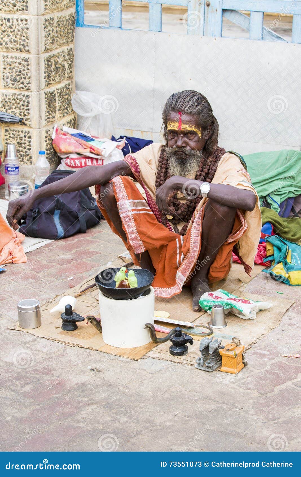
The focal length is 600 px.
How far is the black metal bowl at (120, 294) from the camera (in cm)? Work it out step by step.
Opposite edges: (94, 279), (153, 280)
True size ≈ 35.1 cm
Apparent size = √((153 − 94)² + (280 − 279)²) = 59 px
Distance = focal length × true size / apparent size = 600 × 35.1 / 59 = 356.9 cm
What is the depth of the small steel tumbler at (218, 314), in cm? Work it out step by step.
Opposite edges: (218, 304), (218, 328)
True size ≈ 15.0 cm
Apparent size = 328 − 304 = 24 px
Distance = focal length × true size / apparent size = 600 × 15.0 / 24 = 375.0 cm
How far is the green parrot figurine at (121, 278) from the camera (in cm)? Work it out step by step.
Opposite edges: (122, 267), (122, 288)
True size ≈ 12.3 cm
Apparent size = 288 − 267 = 21 px
Distance = focal length × true size / apparent size = 600 × 12.3 / 21 = 351.4 cm
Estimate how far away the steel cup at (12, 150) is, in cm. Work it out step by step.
Opposite edges: (12, 143), (12, 159)
True size ≈ 16.7 cm
Apparent size = 159 − 143 = 16 px
Distance = focal length × true size / apparent size = 600 × 16.7 / 16 = 626.2 cm
